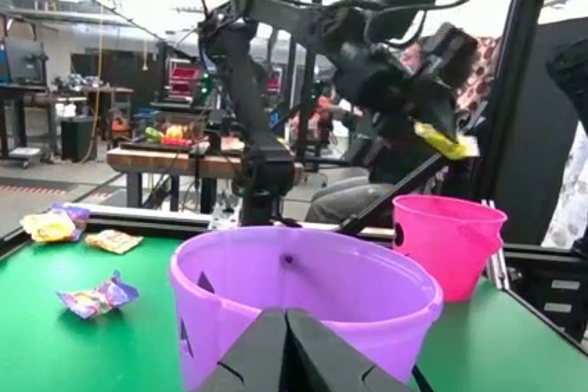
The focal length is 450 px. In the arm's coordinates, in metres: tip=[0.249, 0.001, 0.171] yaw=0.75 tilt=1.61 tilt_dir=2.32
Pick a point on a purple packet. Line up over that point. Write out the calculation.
Purple packet: pixel (93, 302)
Spot straight below the gripper: below the image
Gap right in the image ≈ -0.172 m
Gap up in the image ≈ 0.353 m
Image right, in the arm's axes = (cos(yaw), sin(yaw)) = (cos(0.75), sin(0.75)) = (0.732, 0.682)
Image up, in the arm's axes = (-sin(yaw), cos(yaw)) = (-0.682, 0.732)
Move = gap right × image right + gap up × image up = -0.172 × (0.732, 0.682) + 0.353 × (-0.682, 0.732) = (-0.367, 0.141) m
Goal = tip + move = (0.249, 0.001) + (-0.367, 0.141) = (-0.118, 0.142) m
Length of the move = √((-0.367)² + 0.141²) = 0.393 m
Already lined up (within 0.02 m)? 0.393 ≥ 0.02, so no
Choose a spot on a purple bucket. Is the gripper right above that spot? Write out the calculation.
Purple bucket: pixel (252, 269)
Spot straight below the gripper: below the image
Gap right in the image ≈ -0.003 m
Gap up in the image ≈ 0.258 m
Image right, in the arm's axes = (cos(yaw), sin(yaw)) = (cos(0.75), sin(0.75)) = (0.732, 0.682)
Image up, in the arm's axes = (-sin(yaw), cos(yaw)) = (-0.682, 0.732)
Move = gap right × image right + gap up × image up = -0.003 × (0.732, 0.682) + 0.258 × (-0.682, 0.732) = (-0.178, 0.187) m
Goal = tip + move = (0.249, 0.001) + (-0.178, 0.187) = (0.071, 0.188) m
Length of the move = √((-0.178)² + 0.187²) = 0.258 m
Lined up (within 0.02 m)? 0.258 ≥ 0.02, so no
